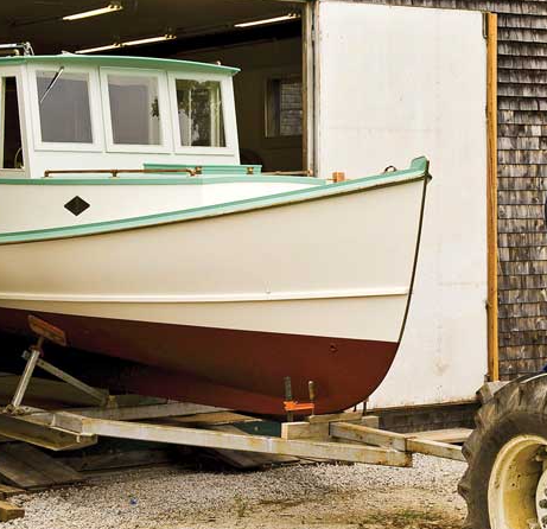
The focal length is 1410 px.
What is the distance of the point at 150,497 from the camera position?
9837mm

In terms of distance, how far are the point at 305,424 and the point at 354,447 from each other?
1.48 ft

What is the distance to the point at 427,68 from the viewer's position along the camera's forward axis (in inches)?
486

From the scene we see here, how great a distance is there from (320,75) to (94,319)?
326 cm

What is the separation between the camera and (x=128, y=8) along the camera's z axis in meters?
13.7

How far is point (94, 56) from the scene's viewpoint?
10.2 meters

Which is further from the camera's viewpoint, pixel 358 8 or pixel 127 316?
pixel 358 8

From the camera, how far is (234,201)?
916 centimetres

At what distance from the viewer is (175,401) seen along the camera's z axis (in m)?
10.4

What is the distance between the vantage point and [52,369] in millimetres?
10206

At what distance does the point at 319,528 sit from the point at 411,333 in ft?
11.7

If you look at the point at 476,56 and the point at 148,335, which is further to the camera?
the point at 476,56

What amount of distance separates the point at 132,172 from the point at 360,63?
2755mm

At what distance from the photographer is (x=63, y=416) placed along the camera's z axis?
924 centimetres

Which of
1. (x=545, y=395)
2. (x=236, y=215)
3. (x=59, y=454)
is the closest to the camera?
(x=545, y=395)

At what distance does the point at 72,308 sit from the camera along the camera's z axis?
9.79 m

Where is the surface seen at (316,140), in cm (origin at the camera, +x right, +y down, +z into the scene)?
(36, -103, 1174)

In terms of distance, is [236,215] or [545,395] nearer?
[545,395]

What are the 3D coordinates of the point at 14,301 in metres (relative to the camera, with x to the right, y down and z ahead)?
(-1.88, 0.27, 10.20)

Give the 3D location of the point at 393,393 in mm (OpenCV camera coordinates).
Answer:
(1016, 1092, 11999)

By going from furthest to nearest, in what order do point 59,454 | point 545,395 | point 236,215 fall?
point 59,454
point 236,215
point 545,395

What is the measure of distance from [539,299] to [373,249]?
4456 millimetres

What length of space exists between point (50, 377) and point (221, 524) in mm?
4855
